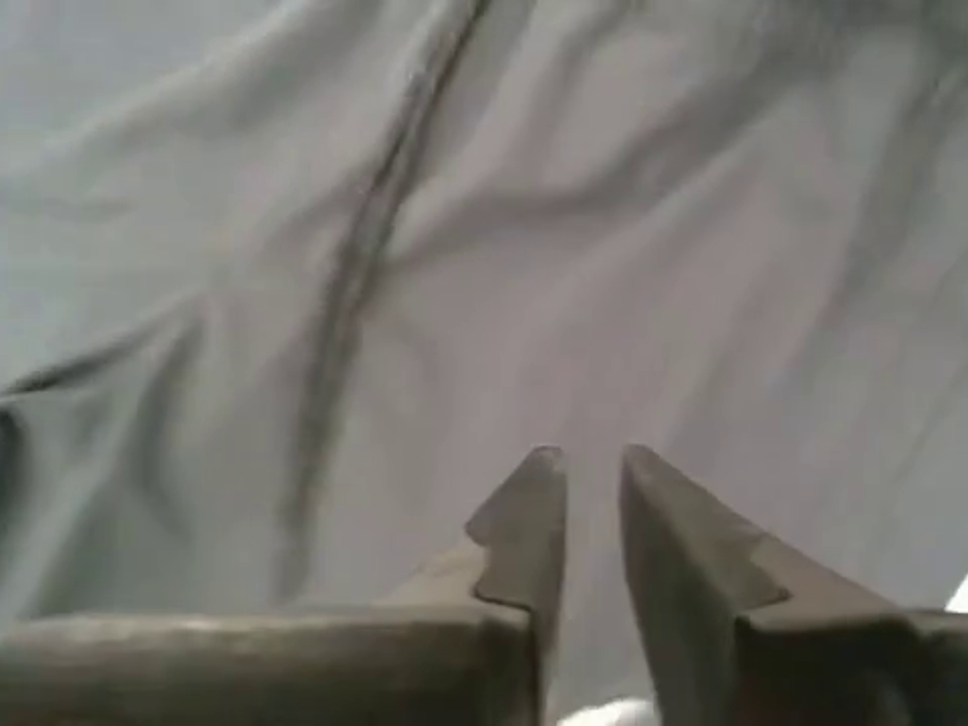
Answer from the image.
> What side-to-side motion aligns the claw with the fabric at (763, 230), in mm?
69 right
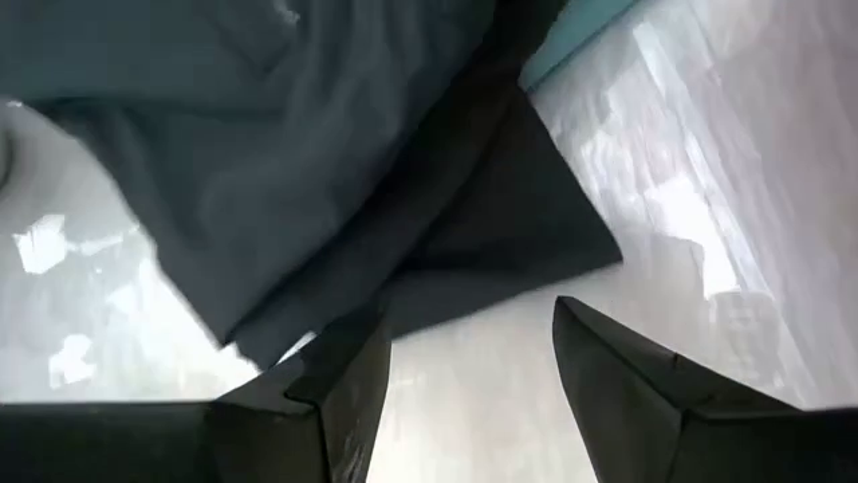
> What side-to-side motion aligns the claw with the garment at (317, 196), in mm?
51 left
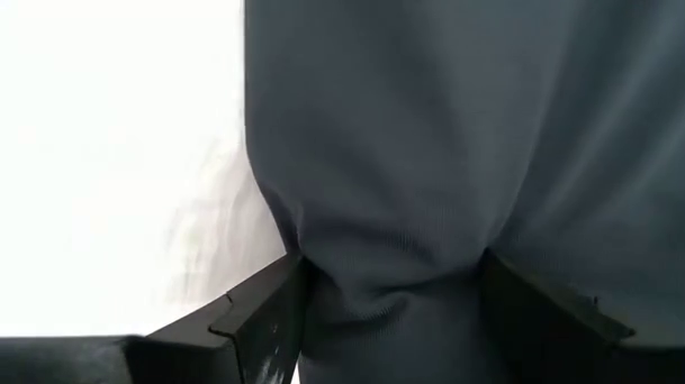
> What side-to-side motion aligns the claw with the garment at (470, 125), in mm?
19 right
